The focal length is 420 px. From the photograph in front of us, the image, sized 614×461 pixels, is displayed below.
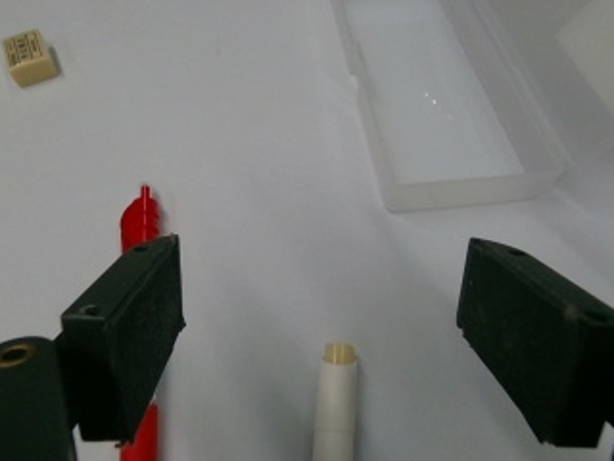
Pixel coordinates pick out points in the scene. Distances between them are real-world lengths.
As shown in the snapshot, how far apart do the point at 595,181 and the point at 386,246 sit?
0.337 ft

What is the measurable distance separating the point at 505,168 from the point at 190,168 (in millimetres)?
148

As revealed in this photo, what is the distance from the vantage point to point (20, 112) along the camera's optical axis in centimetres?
22.0

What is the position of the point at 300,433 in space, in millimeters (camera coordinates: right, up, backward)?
(-2, -67, -138)

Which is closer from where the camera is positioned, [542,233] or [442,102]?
[542,233]

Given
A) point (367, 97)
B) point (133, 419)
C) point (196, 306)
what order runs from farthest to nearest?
1. point (367, 97)
2. point (196, 306)
3. point (133, 419)

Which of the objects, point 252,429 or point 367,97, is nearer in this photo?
point 252,429

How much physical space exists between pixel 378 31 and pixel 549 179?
0.137m

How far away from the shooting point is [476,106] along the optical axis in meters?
0.221

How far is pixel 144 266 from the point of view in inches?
3.21

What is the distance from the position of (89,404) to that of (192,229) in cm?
11.8

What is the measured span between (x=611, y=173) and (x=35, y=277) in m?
0.258

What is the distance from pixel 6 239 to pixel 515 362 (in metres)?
0.200

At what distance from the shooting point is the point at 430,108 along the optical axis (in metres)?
0.220

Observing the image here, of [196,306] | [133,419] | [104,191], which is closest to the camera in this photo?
[133,419]

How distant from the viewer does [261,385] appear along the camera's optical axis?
14.6cm

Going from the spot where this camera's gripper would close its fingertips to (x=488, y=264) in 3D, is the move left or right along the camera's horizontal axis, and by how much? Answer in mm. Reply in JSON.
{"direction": "right", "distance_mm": 35}

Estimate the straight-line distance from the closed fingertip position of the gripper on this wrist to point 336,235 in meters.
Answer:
0.068

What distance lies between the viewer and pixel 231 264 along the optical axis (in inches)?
6.74

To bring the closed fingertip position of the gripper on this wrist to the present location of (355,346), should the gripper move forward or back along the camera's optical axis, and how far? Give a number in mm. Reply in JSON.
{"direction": "forward", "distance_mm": 41}

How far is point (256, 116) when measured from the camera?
0.217m

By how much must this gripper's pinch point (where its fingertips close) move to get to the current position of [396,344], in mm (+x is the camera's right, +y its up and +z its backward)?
(31, -35, -41)

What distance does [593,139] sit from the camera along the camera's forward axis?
0.585ft

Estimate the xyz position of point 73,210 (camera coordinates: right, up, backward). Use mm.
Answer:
(-108, 9, -185)

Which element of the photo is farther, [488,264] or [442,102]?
[442,102]

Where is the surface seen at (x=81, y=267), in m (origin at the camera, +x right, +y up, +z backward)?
(-0.096, -0.016, -0.170)

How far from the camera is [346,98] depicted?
22.4 centimetres
